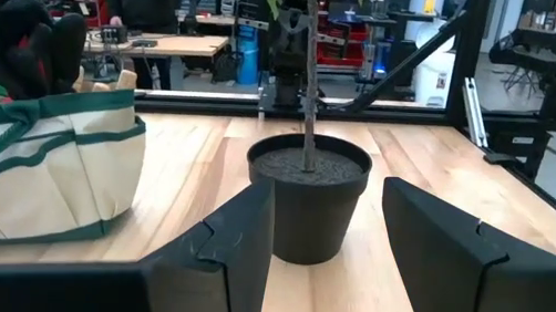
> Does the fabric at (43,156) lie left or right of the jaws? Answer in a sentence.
To center on the fabric at (43,156), the arm must translate left.
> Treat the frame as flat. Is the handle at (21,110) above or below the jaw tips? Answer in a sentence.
The handle at (21,110) appears above the jaw tips in the frame.
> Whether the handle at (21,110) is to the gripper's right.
No
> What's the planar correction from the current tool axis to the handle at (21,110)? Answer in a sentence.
The alignment correction needed for the handle at (21,110) in the end effector's frame is 24.6 cm to the left and 2.9 cm down.
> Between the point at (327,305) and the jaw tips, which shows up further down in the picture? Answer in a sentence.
The point at (327,305) is further down in the picture.
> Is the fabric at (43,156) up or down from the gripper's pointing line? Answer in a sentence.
For pointing at the fabric at (43,156), the required vertical shift in the end effector's frame is down.
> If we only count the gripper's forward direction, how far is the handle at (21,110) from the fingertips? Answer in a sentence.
Counting only the direction the gripper points, the handle at (21,110) is ahead of the jaw tips by 19.3 cm.
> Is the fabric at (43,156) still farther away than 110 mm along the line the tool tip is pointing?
Yes
